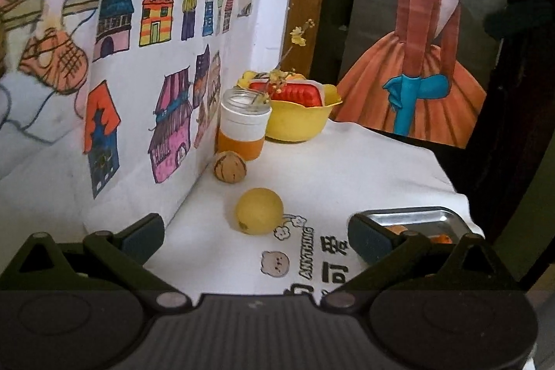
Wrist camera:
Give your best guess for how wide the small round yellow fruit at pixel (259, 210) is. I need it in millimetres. 60
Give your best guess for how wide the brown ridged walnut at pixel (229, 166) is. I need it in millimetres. 50
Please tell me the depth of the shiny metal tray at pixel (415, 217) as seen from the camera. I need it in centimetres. 38.5
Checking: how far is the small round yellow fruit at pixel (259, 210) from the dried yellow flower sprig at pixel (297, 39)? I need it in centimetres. 30.6
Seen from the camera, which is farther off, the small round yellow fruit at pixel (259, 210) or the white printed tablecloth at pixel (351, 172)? white printed tablecloth
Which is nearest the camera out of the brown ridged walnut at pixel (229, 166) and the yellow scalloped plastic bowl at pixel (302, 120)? brown ridged walnut
